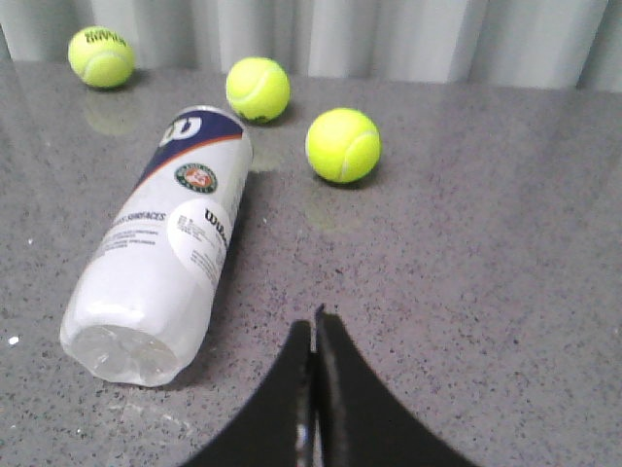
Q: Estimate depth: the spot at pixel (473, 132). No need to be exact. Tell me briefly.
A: Looks like 21 inches.
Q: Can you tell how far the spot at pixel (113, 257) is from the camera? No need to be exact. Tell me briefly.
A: I'd say 10 inches.
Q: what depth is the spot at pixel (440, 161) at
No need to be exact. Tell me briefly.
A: Around 19 inches.
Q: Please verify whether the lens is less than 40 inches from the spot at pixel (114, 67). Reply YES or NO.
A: YES
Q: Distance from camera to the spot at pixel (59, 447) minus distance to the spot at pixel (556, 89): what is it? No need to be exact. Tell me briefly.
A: Approximately -16 inches.
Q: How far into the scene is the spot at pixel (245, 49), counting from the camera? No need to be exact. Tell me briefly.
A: It's 25 inches away.
